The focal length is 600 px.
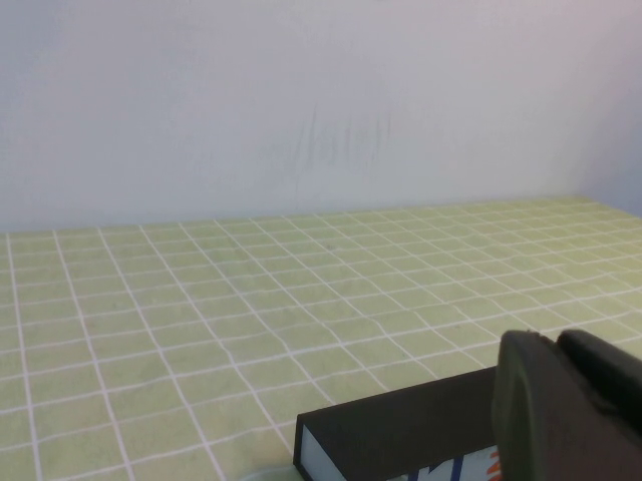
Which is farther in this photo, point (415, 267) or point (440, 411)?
point (415, 267)

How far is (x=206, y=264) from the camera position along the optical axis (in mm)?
663

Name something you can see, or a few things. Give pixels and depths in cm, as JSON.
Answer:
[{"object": "pale wall", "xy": [302, 100], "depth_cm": 77.9}]

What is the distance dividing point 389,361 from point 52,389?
0.825 ft

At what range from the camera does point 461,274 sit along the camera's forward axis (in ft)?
2.186

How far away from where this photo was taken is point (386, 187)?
890 millimetres

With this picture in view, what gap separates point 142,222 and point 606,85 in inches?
29.41

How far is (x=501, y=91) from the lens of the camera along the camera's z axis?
35.43 inches

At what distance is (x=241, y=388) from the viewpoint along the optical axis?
44.5cm

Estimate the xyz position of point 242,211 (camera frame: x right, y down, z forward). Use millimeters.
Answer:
(-101, -50, 813)

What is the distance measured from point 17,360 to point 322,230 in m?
0.408

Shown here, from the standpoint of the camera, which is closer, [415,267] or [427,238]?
[415,267]

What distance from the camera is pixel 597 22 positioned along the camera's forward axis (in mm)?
912

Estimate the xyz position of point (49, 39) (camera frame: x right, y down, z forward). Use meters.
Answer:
(-0.277, -0.218, 0.634)

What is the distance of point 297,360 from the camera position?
484 millimetres

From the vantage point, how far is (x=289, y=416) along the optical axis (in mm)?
415

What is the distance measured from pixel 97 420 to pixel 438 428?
222 mm

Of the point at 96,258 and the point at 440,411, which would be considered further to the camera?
the point at 96,258
